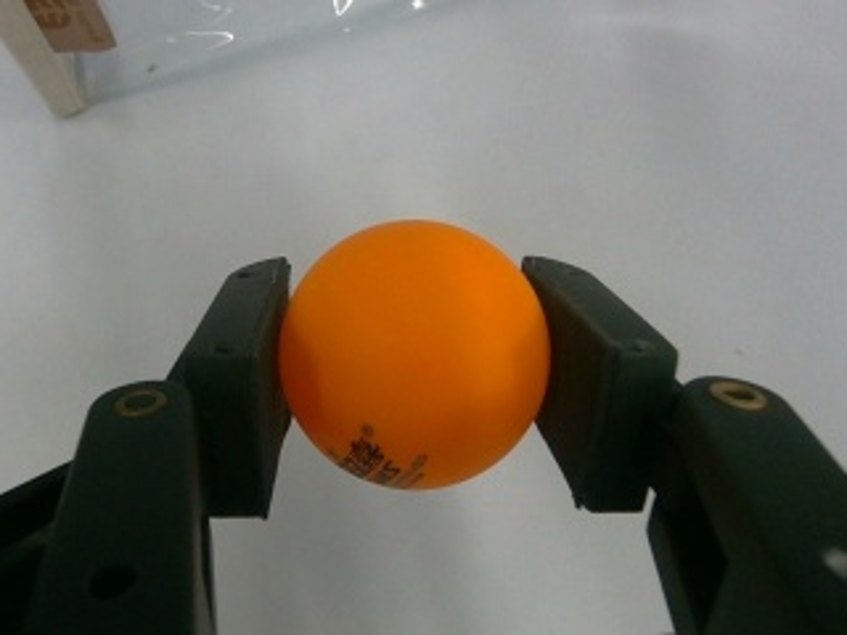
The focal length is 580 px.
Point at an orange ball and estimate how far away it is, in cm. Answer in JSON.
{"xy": [416, 350], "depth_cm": 7.9}
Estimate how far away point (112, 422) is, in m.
0.068
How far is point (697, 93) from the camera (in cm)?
18.9
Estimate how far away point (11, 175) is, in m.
0.192
